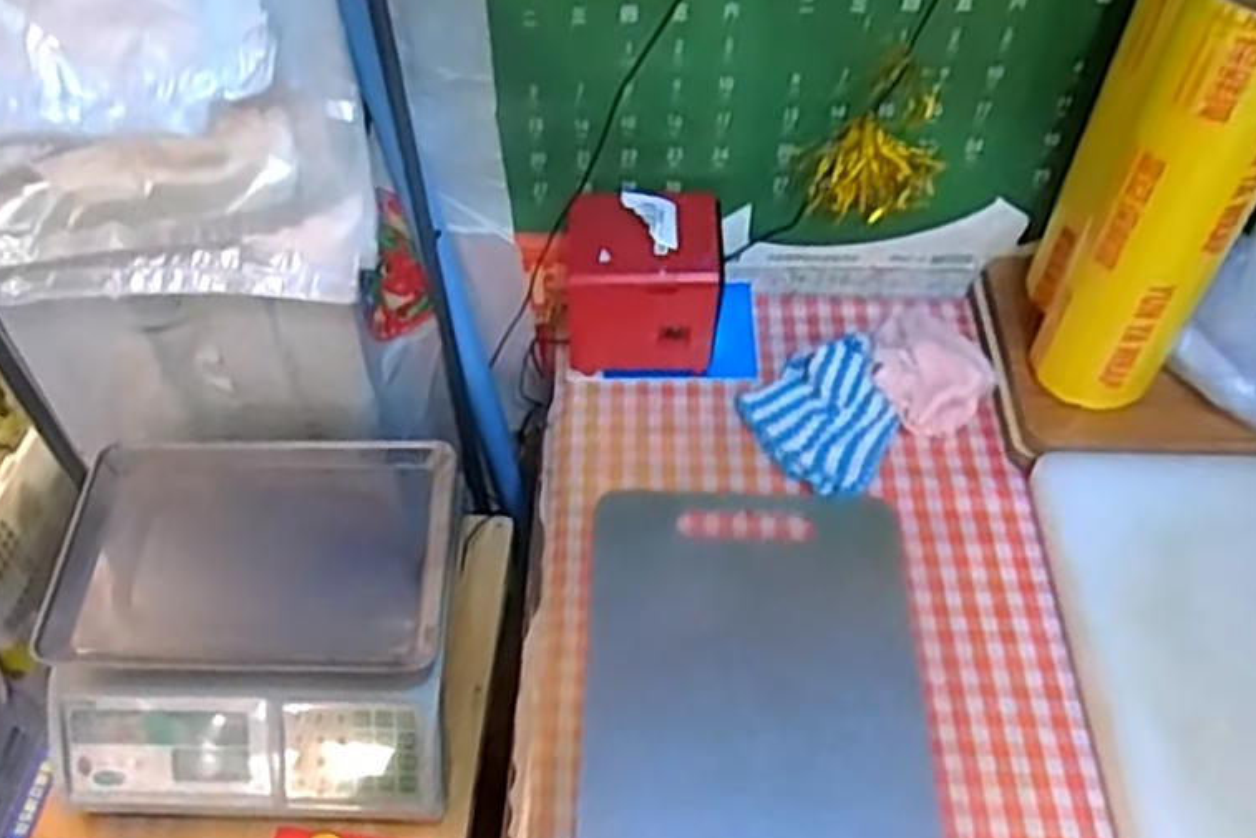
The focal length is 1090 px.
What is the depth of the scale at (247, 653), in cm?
98.4
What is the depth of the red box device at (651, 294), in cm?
95.0
